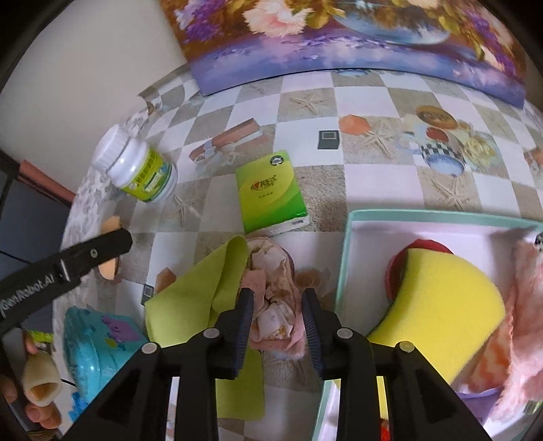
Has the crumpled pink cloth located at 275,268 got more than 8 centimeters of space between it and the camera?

yes

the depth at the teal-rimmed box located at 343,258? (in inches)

4.5 inches

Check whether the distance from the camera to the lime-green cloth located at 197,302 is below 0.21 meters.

yes

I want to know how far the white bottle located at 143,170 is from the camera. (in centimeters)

17.4 centimeters

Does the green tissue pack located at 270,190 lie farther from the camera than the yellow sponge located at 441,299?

yes

